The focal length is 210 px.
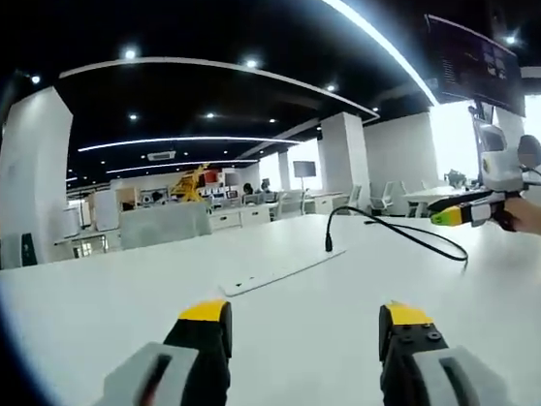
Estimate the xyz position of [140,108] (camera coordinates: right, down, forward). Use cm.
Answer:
(-246.8, -170.7, 291.5)

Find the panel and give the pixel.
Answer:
[281, 271]

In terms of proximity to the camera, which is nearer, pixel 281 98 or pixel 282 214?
pixel 282 214

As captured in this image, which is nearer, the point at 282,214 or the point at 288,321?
the point at 288,321

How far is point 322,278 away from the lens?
324 mm

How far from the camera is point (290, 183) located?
604.0cm

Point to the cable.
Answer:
[412, 236]

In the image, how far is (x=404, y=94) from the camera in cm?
300.9

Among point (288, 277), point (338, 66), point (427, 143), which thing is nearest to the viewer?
point (288, 277)

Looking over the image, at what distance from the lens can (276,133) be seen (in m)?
5.527

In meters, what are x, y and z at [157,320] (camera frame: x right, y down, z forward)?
(-0.171, 0.165, 0.228)

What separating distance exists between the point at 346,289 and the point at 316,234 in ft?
1.266

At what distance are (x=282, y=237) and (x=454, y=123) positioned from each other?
14.804ft

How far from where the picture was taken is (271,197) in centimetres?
442.8

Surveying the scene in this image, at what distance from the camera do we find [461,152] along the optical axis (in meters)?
2.689

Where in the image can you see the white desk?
(92,317)

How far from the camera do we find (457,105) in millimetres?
2484

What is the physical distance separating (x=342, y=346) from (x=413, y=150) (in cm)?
497.5

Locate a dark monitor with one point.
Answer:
(475, 63)

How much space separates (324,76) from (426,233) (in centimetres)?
318.7

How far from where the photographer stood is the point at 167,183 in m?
5.870
